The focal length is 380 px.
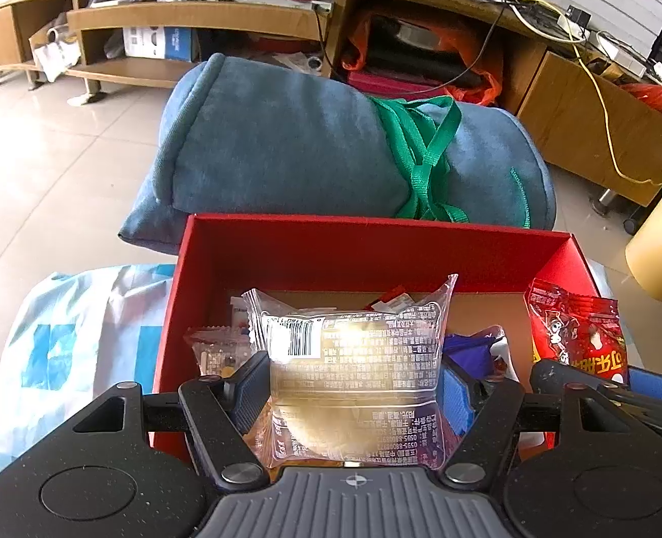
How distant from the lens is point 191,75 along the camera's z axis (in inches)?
11.30

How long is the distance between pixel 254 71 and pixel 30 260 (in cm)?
61.2

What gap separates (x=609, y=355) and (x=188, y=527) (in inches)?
7.65

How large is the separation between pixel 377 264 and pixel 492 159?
16.3 cm

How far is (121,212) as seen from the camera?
0.670m

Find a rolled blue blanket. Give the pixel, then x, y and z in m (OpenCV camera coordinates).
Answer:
(280, 150), at (-0.037, -0.085, 0.261)

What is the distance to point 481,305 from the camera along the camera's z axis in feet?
0.962

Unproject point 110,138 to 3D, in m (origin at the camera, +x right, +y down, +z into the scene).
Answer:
(-0.557, -0.325, 0.798)

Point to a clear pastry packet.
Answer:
(354, 372)

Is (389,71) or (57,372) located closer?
(57,372)

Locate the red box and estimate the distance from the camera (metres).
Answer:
(372,255), 0.265 metres

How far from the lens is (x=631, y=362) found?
26.8 centimetres

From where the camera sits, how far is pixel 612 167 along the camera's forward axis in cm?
66.2

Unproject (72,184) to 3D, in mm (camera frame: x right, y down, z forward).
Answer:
(-589, -191, 702)

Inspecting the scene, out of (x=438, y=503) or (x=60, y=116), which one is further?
(x=60, y=116)

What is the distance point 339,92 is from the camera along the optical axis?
13.37 inches

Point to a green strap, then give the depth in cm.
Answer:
(424, 160), 30.1 cm

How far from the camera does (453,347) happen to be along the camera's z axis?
0.218m

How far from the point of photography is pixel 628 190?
0.686 m

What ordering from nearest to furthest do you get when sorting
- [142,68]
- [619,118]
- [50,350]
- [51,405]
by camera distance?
[51,405] → [50,350] → [619,118] → [142,68]

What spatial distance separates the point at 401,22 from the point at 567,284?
26.75 inches
